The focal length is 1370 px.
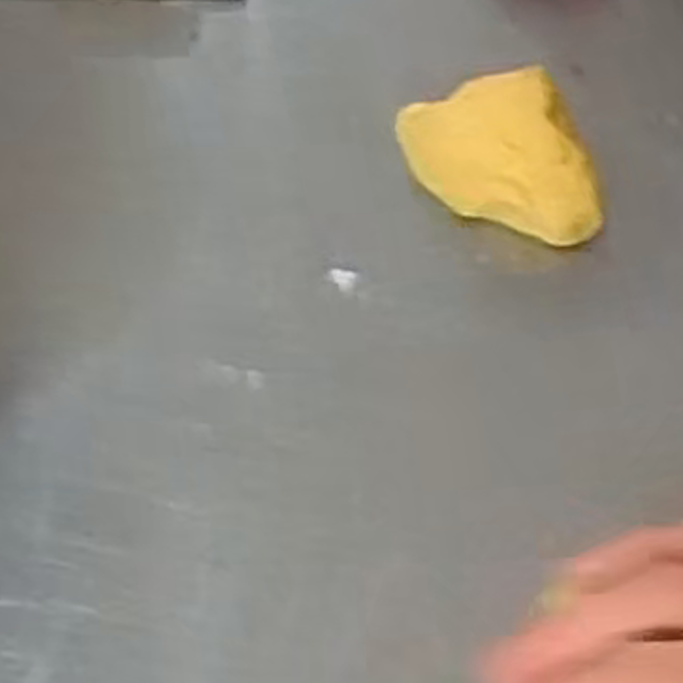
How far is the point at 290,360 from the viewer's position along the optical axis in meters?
0.427

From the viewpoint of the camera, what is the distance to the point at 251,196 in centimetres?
45.3

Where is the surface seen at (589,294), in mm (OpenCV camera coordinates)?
(80, -15, 440)

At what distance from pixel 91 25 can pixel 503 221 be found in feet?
0.550

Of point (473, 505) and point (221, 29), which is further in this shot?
point (221, 29)

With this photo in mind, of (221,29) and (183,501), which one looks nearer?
(183,501)

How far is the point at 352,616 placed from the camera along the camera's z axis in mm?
388

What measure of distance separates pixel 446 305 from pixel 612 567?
0.122 meters

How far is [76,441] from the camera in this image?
1.365 feet

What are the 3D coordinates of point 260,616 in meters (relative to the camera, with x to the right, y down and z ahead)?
(-0.022, 0.076, 0.390)

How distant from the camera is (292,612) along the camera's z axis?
15.35 inches

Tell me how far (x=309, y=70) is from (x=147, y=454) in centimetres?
15.1

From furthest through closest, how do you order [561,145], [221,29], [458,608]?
[221,29] > [561,145] > [458,608]

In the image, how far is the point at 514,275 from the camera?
441 mm

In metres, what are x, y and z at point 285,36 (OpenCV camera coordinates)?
(-0.020, -0.109, 0.480)

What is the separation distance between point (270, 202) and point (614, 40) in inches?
5.53

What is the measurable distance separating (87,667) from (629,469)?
165 millimetres

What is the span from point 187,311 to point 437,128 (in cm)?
9.9

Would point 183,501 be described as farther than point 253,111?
No

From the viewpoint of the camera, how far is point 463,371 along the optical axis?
0.427 meters

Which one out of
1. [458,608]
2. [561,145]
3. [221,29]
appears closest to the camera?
[458,608]

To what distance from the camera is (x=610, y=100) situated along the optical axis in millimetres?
467

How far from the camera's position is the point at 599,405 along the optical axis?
42.1 centimetres
